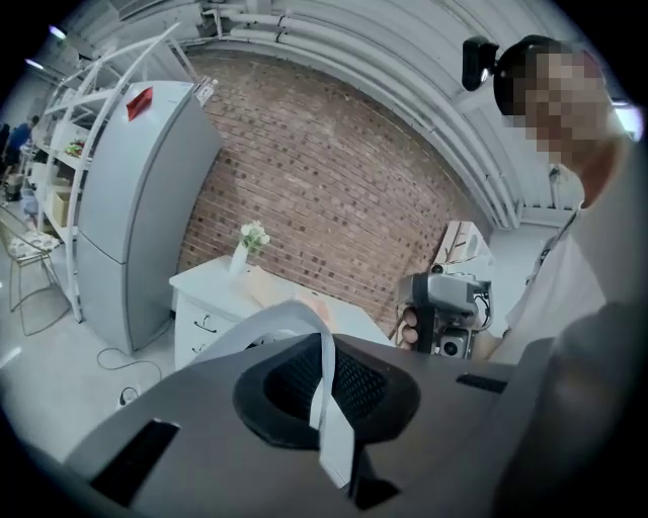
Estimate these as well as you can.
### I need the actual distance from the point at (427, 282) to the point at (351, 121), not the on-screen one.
Around 1.485 metres

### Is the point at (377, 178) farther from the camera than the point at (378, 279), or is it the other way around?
The point at (378, 279)

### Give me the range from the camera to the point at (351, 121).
Around 1.014 metres

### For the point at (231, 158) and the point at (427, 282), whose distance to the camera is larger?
The point at (231, 158)

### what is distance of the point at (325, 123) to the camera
Around 0.984 metres

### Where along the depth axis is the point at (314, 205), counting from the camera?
Around 1.092 metres

